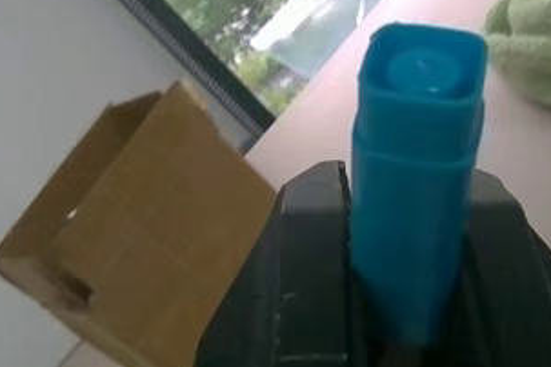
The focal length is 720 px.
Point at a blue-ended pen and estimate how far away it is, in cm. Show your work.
Pixel: (419, 153)
Opposite edges: (394, 337), (429, 25)
Span in pixels = sqrt((429 - 394)^2 + (337 - 25)^2) = 314 px
True span ≈ 3.0 cm
Distance from the camera = focal length * true span / span in pixels = 720 * 3.0 / 314 = 6.9 cm
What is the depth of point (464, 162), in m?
0.06
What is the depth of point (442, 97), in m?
0.06
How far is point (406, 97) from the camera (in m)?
0.06
